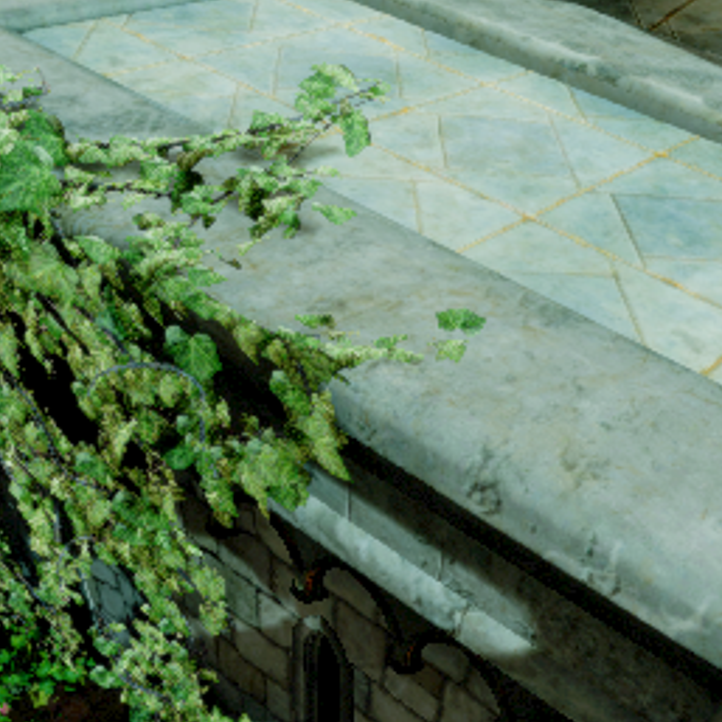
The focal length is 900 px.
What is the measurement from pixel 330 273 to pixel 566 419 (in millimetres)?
927

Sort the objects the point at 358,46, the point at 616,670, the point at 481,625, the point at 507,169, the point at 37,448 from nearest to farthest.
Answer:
1. the point at 616,670
2. the point at 481,625
3. the point at 507,169
4. the point at 37,448
5. the point at 358,46

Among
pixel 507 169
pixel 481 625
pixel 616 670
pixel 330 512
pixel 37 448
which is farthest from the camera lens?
pixel 37 448

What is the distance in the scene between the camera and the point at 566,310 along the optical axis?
281 centimetres

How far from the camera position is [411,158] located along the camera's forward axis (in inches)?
152

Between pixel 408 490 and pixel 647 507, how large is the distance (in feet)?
2.29

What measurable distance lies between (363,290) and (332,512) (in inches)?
28.6

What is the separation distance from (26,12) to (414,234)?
2492mm

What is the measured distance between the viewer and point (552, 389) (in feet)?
8.06

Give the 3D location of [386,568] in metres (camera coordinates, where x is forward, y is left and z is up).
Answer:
(2.84, -0.09, -0.68)

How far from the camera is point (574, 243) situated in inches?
132

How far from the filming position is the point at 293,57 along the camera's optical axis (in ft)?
15.5

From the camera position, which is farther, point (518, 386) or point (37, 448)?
point (37, 448)

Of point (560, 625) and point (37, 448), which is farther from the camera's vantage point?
point (37, 448)

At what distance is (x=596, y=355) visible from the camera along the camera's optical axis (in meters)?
2.61

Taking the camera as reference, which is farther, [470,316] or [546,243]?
[546,243]

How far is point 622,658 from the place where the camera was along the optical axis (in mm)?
2274

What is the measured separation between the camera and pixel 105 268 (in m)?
2.96

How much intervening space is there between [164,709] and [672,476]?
13.9 feet

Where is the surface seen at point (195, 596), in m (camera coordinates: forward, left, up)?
(4.61, 0.84, -1.23)

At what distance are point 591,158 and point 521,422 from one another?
2043mm

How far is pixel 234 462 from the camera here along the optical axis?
276 cm

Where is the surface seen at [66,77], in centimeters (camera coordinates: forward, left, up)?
(406, 112, 105)
